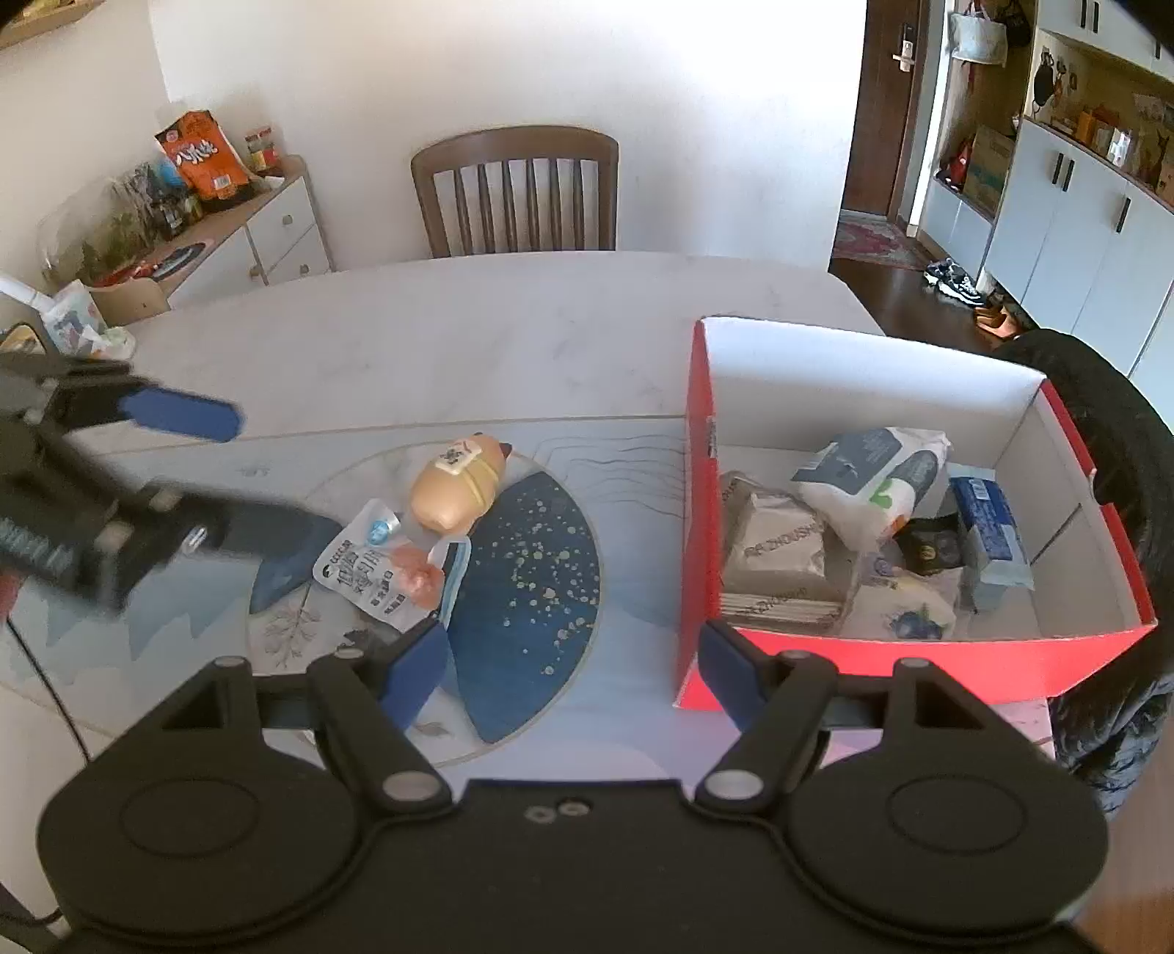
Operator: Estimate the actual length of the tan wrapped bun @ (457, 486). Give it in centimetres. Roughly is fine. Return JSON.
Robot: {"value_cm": 7}
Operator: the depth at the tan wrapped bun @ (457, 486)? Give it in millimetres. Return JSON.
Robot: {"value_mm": 325}
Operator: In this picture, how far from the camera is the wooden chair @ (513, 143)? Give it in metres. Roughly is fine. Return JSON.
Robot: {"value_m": 0.96}
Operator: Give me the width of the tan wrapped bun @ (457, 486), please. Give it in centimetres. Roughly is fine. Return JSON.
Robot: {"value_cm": 5}
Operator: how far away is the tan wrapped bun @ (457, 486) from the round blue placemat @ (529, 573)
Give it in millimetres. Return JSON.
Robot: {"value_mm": 68}
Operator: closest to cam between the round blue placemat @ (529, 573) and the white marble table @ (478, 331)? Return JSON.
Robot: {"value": "round blue placemat"}
